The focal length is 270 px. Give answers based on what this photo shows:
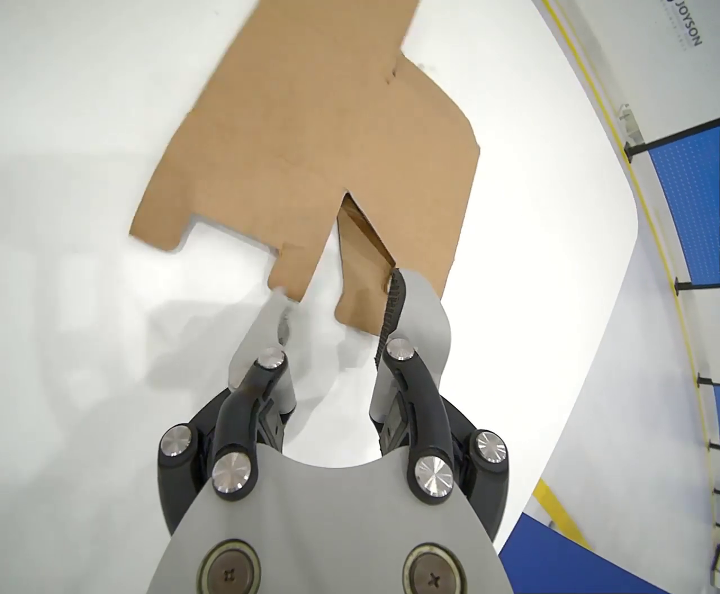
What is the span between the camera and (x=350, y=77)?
16.3cm

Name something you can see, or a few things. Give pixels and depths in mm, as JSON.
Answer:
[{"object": "carton", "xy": [315, 140], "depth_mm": 150}]

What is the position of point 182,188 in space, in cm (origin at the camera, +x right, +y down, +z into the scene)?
(-7.1, -4.5, 12.4)

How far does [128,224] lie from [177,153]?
0.127ft

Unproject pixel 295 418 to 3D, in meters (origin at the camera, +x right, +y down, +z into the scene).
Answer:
(-0.023, 0.065, 0.138)

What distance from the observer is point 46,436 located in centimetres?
10.0

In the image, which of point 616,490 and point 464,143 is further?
point 616,490

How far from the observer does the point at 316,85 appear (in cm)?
15.4

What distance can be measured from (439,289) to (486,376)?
0.249 ft

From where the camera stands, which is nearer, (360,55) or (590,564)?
(360,55)

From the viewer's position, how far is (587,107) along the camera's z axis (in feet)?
0.99

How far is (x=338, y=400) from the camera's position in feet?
0.48

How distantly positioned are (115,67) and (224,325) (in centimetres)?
12.7

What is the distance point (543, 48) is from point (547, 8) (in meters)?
2.38

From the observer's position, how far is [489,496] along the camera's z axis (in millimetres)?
58

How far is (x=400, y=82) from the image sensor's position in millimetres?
179

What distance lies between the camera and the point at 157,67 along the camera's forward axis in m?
0.12

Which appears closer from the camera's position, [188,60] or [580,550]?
[188,60]
